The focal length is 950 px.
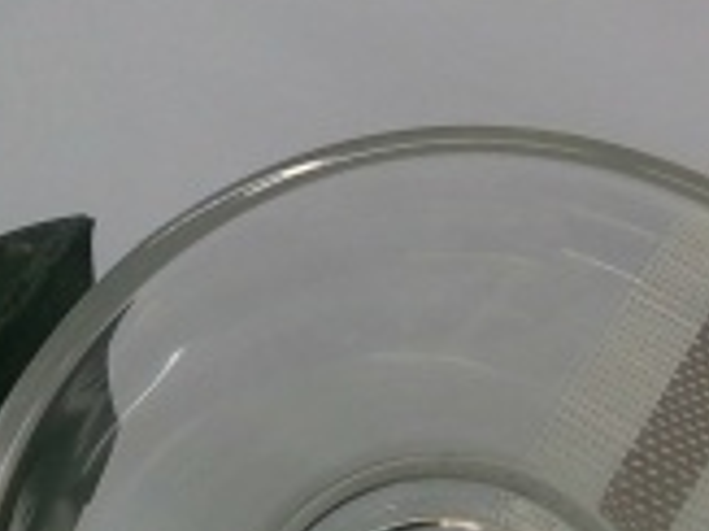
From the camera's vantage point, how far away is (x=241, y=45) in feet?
0.698

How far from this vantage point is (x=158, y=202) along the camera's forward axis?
0.190 meters

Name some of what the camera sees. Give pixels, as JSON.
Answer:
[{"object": "glass bowl", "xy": [515, 454]}]

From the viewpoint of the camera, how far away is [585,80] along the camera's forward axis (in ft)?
0.678

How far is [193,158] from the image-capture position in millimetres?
196

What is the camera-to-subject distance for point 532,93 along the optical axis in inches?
8.06

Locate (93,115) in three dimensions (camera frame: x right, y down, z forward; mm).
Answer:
(-56, -32, 202)

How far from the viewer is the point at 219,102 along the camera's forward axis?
8.03 inches

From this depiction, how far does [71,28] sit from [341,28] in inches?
2.44

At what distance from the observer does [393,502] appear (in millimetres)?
129

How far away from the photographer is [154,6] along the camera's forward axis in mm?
219

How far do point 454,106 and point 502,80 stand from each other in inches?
0.53

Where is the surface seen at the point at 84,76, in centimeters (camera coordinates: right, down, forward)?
(-5.9, -4.2, 20.8)
